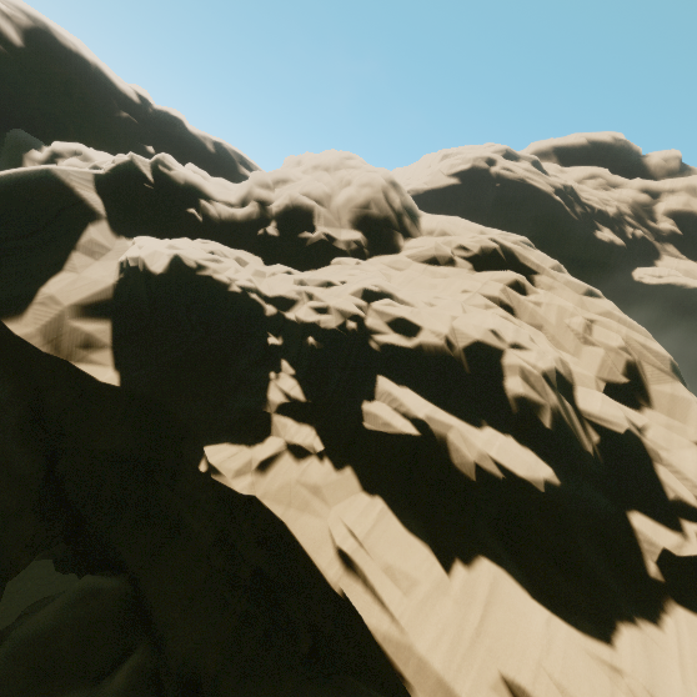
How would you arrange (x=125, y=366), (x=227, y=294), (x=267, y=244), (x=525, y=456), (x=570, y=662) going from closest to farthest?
(x=570, y=662), (x=525, y=456), (x=125, y=366), (x=227, y=294), (x=267, y=244)

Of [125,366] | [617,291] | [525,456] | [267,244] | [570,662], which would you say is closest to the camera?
[570,662]

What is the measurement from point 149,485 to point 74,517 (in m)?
3.37

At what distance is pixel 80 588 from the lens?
12639mm

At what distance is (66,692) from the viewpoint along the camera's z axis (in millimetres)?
11112

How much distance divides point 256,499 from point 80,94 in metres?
42.3

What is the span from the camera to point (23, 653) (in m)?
11.1

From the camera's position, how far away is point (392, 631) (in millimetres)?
8561

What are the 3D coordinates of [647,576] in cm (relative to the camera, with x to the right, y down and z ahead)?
(774, 589, 998)

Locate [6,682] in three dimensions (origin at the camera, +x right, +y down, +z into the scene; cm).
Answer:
(-880, 863, 1059)

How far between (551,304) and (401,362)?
7.88 metres

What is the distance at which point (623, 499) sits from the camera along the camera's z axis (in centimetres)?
1137

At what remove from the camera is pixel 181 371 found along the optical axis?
1477 centimetres

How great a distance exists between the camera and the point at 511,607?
875cm

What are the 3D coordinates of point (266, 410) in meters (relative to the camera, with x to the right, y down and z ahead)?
(-2.70, 2.06, 13.41)

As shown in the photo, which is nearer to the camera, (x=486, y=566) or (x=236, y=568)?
(x=486, y=566)

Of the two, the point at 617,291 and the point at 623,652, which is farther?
the point at 617,291

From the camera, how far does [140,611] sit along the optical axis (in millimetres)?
13124

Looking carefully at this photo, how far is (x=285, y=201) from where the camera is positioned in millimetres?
21011

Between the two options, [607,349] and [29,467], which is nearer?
[29,467]

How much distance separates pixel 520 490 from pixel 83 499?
1459 centimetres

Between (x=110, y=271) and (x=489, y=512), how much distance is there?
16.0 meters

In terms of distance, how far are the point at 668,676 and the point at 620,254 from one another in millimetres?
63279
